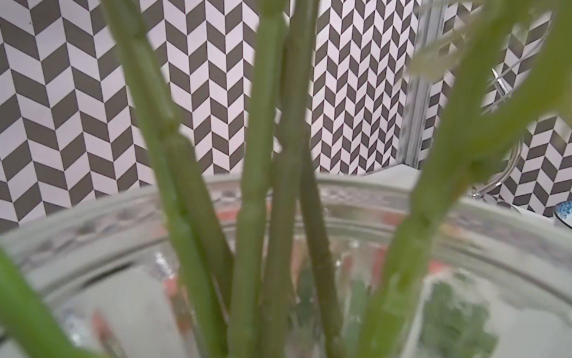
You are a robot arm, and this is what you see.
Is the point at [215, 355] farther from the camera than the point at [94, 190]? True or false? false
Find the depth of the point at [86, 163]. 0.424 m
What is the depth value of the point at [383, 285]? 0.062 m
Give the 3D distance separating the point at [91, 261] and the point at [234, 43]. 0.439 m
